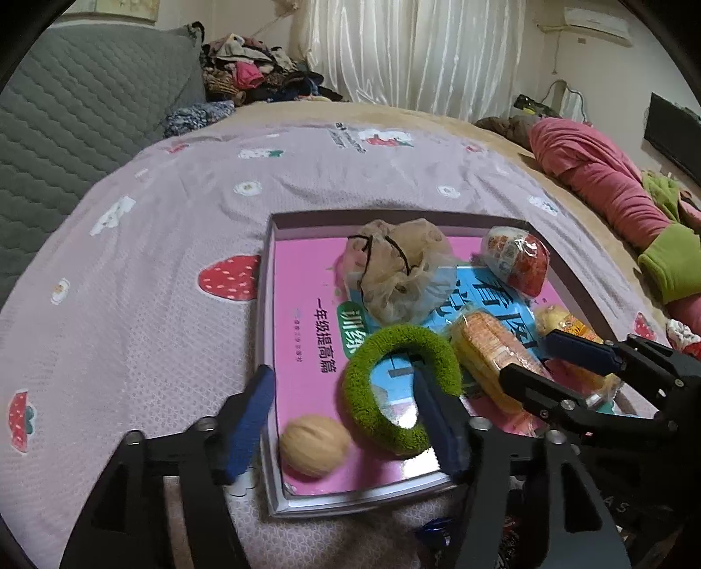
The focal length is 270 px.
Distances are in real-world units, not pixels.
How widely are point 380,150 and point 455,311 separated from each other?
1.253ft

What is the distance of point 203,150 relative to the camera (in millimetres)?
424

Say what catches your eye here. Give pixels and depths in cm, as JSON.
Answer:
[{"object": "strawberry-print bedspread", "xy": [175, 228], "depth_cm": 25.0}]

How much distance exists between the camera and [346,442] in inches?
4.80

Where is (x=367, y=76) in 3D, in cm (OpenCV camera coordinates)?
(17.1, -182.7, 165.1)

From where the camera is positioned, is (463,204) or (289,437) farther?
(463,204)

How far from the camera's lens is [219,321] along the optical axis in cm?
18.3

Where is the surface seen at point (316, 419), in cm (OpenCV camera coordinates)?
(-1.4, 5.8, 12.2)

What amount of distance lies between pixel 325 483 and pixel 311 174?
35.0cm

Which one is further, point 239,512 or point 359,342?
point 359,342

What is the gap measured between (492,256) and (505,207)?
185 millimetres

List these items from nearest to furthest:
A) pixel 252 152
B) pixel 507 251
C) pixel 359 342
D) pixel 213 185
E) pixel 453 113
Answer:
pixel 359 342, pixel 507 251, pixel 213 185, pixel 252 152, pixel 453 113

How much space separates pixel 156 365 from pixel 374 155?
1.448 ft

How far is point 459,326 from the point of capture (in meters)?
0.167

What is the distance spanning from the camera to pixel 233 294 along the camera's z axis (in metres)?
0.201

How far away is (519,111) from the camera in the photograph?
1891 millimetres

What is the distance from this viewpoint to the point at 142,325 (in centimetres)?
16.7

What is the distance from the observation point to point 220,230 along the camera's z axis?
25.1 cm
